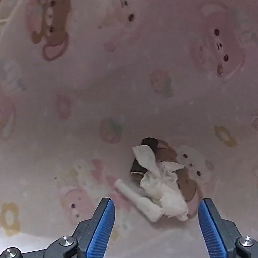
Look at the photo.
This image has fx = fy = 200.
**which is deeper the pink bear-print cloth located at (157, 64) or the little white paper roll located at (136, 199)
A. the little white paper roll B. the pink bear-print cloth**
B

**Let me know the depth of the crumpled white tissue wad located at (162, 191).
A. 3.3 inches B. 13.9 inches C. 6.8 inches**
C

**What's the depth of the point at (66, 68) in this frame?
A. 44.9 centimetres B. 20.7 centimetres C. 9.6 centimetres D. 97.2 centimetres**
B

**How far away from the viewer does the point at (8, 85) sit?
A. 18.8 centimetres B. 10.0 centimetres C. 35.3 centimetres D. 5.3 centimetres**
A

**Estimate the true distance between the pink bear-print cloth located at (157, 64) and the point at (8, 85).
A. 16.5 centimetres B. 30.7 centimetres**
A

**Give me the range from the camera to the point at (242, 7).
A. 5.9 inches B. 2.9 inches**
A

